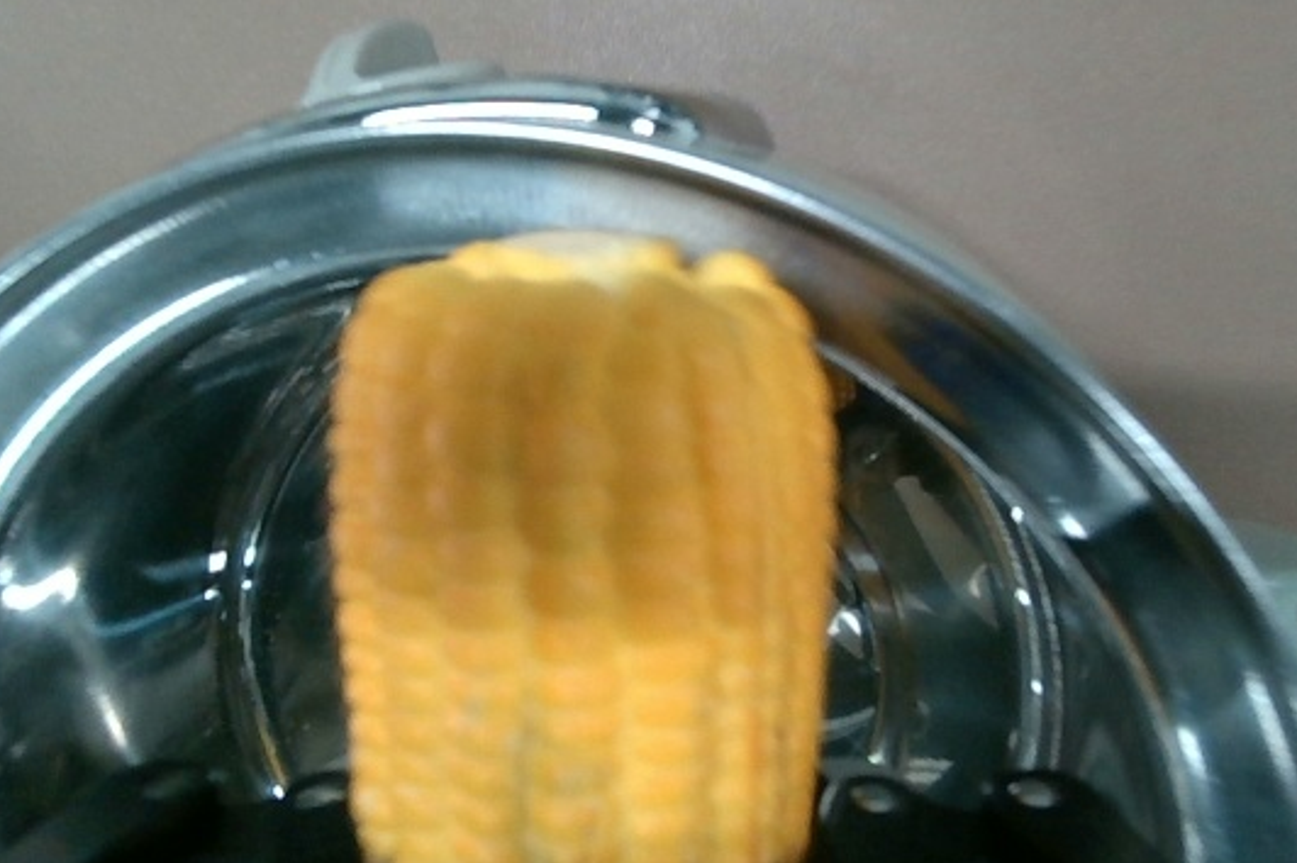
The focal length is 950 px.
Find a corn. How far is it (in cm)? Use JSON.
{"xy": [583, 474], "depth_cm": 10.6}
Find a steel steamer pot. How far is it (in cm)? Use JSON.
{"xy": [1049, 608], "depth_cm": 16.3}
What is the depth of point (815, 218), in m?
0.115
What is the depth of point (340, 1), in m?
0.250
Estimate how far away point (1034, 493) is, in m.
0.125
